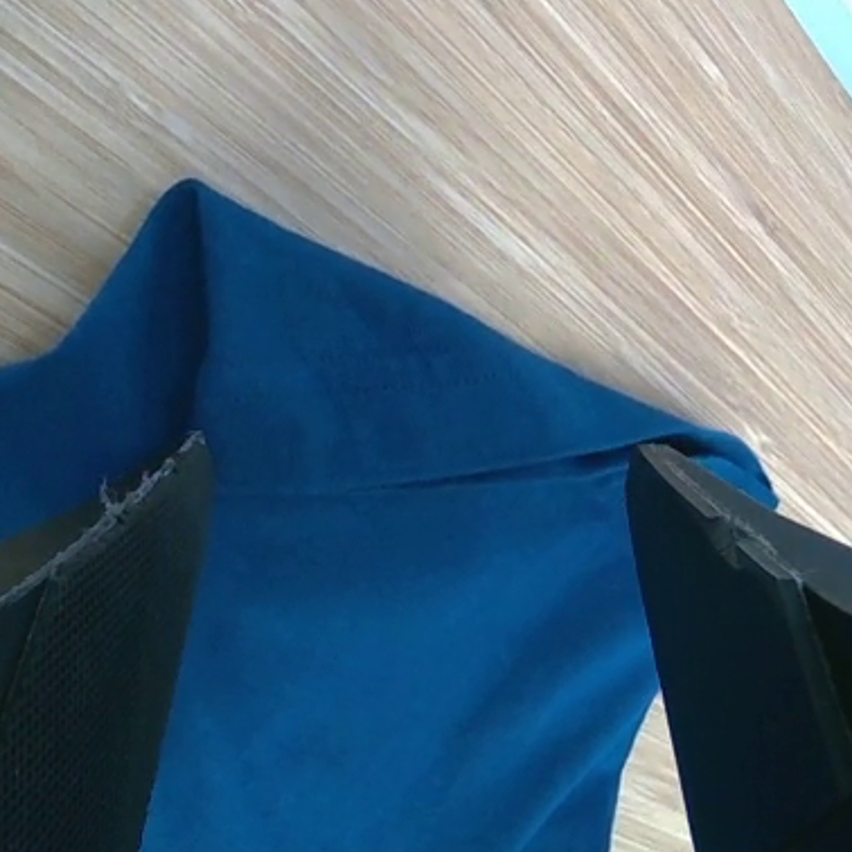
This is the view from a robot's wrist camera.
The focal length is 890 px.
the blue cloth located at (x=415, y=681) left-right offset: Left 3 mm.
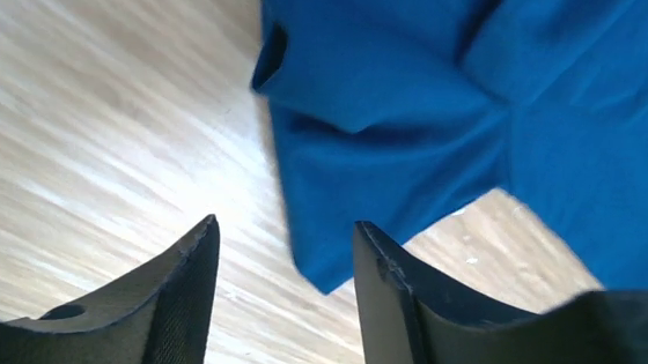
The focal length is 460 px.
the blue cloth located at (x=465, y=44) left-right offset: Right 82 mm.
